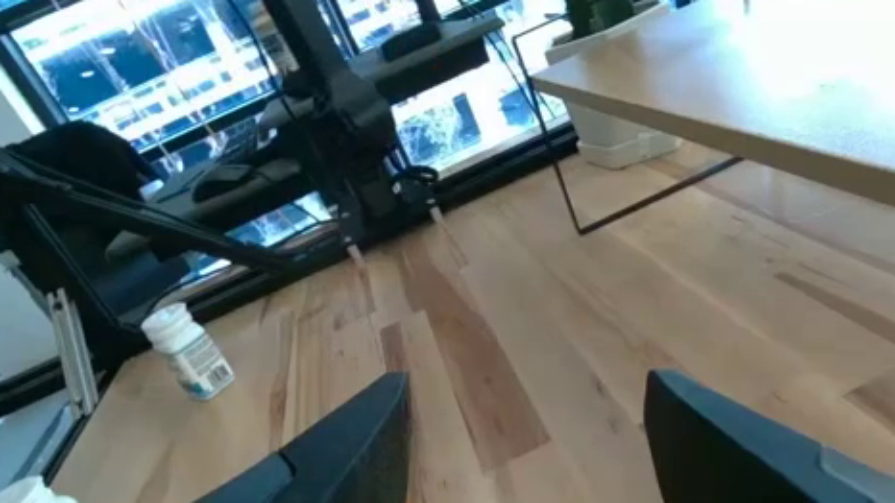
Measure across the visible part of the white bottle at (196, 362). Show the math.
True span ≈ 9.1 cm
Edges: (158, 309), (217, 391)
Apparent span = √((217 - 158)² + (391 - 309)²) = 101 px
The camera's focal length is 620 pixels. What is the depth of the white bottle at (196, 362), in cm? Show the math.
Depth = focal length × true span / apparent span = 620 × 9.1 / 101 = 55.9 cm
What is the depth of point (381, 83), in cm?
106.3
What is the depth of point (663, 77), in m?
0.34
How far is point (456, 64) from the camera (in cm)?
110.6
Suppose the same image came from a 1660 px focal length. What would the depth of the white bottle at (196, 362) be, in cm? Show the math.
Depth = focal length × true span / apparent span = 1660 × 9.1 / 101 = 149.6 cm
